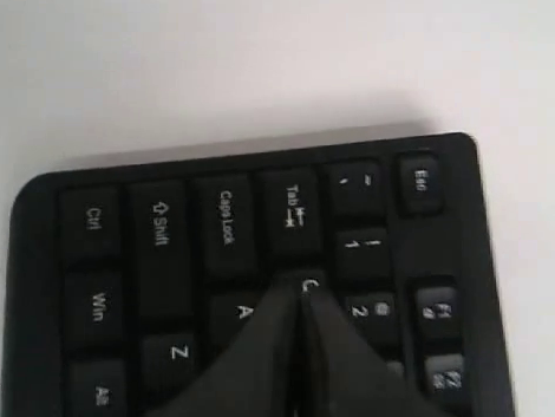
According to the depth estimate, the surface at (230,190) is 169 millimeters from the camera.
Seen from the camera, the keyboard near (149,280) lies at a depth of 165 millimeters.
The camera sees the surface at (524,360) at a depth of 184 millimeters.
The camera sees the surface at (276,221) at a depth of 167 millimeters.
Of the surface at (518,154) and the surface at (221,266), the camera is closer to the surface at (221,266).
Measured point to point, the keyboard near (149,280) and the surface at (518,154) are 126 millimeters apart.
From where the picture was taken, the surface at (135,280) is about 165 millimeters away.
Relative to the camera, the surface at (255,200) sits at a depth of 169 millimeters.
